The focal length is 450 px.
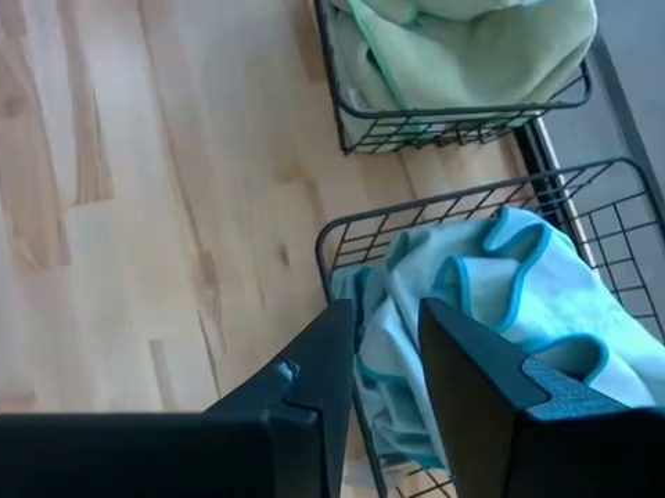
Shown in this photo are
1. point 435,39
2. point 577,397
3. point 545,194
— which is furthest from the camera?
point 545,194

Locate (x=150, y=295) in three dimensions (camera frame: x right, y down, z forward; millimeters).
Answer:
(-155, 40, 391)

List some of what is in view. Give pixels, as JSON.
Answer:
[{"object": "pale blue towels", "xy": [495, 318]}]

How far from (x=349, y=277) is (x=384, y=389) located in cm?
9.6

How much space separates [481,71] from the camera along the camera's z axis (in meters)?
0.37

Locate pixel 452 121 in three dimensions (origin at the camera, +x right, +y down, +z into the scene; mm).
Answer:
(101, -107, 373)

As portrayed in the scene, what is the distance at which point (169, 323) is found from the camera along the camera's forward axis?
15.31 inches

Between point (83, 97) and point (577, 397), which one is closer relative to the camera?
point (577, 397)

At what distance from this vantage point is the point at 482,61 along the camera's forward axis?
0.37m

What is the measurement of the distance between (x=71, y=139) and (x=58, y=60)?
0.08 metres

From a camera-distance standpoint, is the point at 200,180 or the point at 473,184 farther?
the point at 473,184

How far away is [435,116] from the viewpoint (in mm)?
361

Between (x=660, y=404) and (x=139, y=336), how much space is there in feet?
1.35

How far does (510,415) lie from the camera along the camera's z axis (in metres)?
0.06

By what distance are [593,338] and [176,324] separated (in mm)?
316

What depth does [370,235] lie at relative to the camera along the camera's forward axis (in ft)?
1.42

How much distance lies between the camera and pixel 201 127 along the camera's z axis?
0.43m

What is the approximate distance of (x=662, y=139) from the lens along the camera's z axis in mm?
1598
